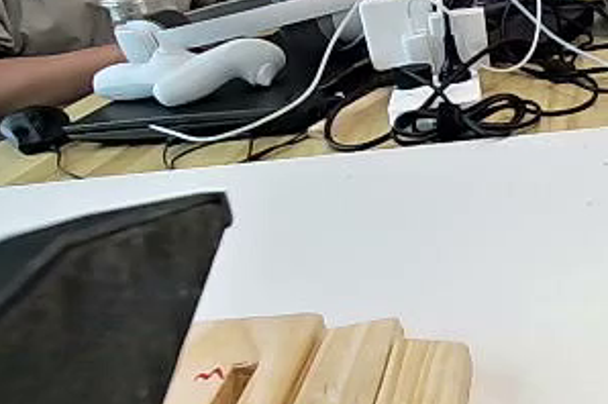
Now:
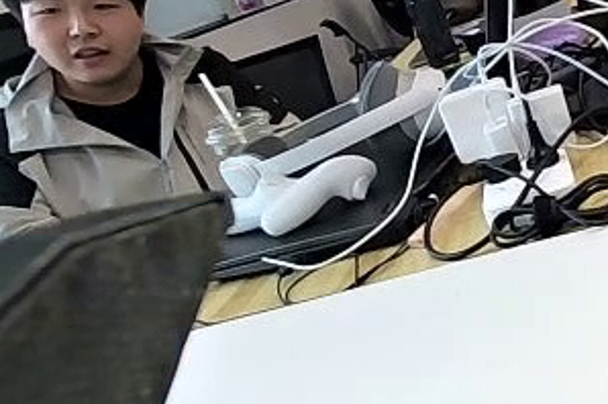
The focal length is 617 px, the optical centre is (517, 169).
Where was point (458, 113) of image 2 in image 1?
[377, 17]
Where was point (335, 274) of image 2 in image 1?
[227, 151]
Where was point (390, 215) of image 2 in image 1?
[293, 103]
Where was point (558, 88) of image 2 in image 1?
[480, 10]
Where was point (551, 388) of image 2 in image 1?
[423, 256]
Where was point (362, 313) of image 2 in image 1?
[249, 183]
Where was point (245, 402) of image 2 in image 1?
hidden
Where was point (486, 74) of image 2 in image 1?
out of view
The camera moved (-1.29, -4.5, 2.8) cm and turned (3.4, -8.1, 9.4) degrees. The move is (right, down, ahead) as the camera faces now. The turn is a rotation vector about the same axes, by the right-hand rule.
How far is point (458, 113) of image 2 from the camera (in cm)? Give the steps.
Match in image 1: (377, 17)
Lens distortion: small
Without the rotation = (377, 17) rotated by (-3.4, 8.1, -9.4) degrees = (448, 75)
Parallax in y = 75 − 113 = -38 px
Pixels from centre = 75 − 169 = -94 px
Depth = (focal length × move down − pixels from centre × move ahead) ÷ parallax = (617 × (-4.5) − (-94) × 2.8) ÷ (-38) = (-2776.5 − (-263.2)) ÷ (-38) = -2513.3 ÷ (-38) = 66.1 cm
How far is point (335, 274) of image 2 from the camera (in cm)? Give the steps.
Match in image 1: (227, 151)
Lens distortion: small
Without the rotation = (227, 151) rotated by (-3.4, 8.1, -9.4) degrees = (330, 226)
Parallax in y = 226 − 274 = -48 px
Pixels from centre = 226 − 169 = 57 px
Depth = (focal length × move down − pixels from centre × move ahead) ÷ parallax = (617 × (-4.5) − 57 × 2.8) ÷ (-48) = (-2776.5 − 159.6) ÷ (-48) = -2936.1 ÷ (-48) = 61.2 cm
